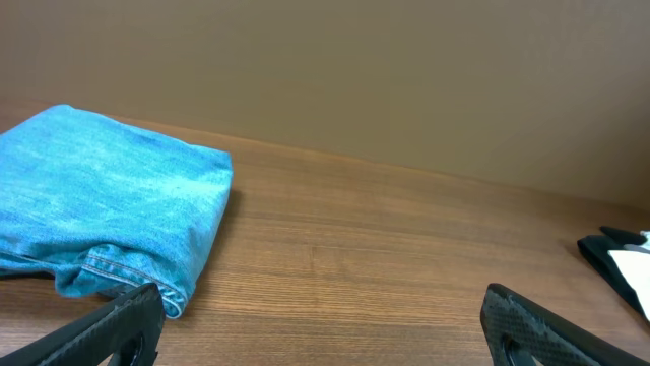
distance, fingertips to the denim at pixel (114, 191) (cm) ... 29.5
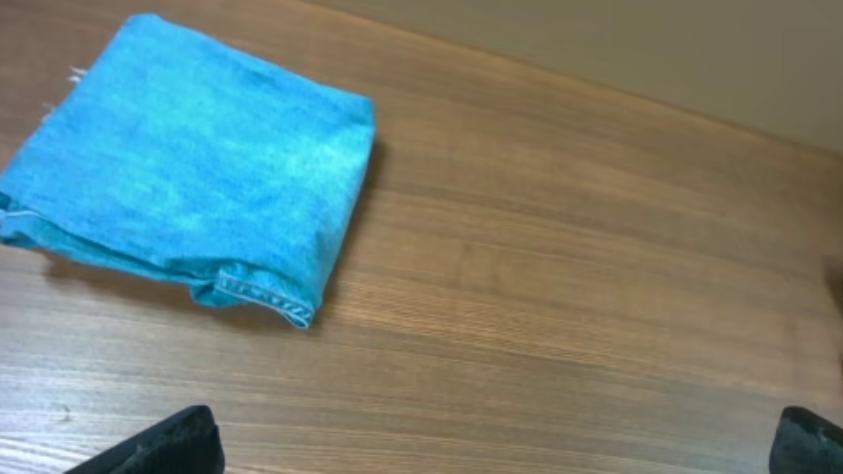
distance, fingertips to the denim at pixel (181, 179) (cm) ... 42.5
